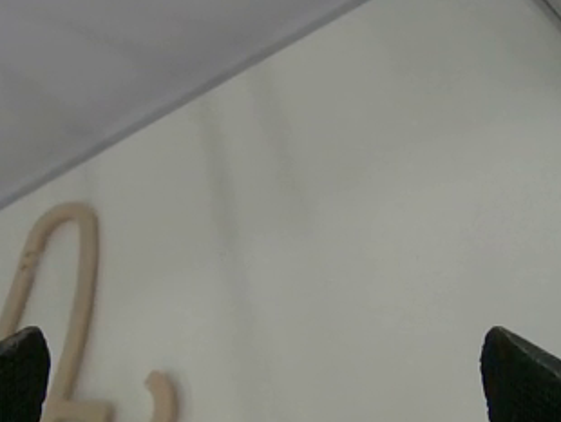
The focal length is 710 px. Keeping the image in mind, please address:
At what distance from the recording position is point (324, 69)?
673 millimetres

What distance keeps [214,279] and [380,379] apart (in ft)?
0.585

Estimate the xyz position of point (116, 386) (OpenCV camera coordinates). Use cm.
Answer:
(-13.6, 14.6, 58.2)

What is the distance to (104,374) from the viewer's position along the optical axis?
23.44 inches

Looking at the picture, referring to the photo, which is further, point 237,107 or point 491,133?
point 237,107

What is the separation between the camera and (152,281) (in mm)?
627

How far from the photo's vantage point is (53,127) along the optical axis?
759 mm

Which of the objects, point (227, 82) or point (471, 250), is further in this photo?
point (227, 82)

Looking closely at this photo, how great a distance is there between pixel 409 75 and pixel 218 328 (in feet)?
0.896

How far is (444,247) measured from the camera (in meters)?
0.516

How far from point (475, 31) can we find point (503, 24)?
0.024 m

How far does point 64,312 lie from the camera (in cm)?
65.6

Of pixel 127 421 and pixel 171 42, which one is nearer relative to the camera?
pixel 127 421

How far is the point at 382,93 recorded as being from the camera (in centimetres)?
62.5

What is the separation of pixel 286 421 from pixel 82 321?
23.6 cm

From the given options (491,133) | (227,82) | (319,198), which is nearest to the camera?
(491,133)

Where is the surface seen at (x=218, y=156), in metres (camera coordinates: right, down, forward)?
(-0.059, -0.051, 0.676)

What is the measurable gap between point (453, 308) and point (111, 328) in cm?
30.0

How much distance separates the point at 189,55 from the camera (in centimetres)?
73.1

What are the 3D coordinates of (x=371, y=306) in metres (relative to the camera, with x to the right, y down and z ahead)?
(0.067, 0.070, 0.517)

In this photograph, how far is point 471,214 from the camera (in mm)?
521

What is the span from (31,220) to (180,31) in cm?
25.4

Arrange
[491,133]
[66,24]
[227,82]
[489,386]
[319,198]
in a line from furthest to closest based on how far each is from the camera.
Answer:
[227,82] > [66,24] > [319,198] > [491,133] > [489,386]
